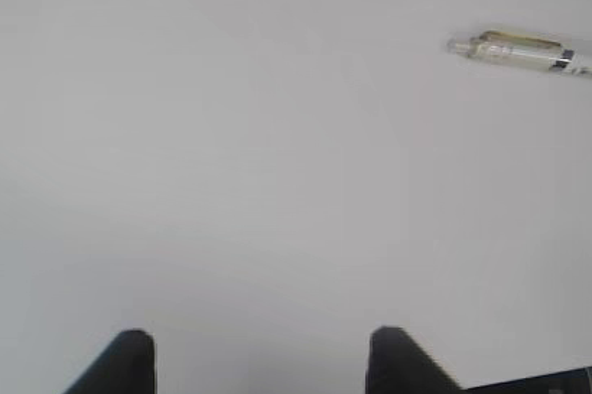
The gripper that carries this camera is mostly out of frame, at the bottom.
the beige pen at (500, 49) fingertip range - 28.7 centimetres.
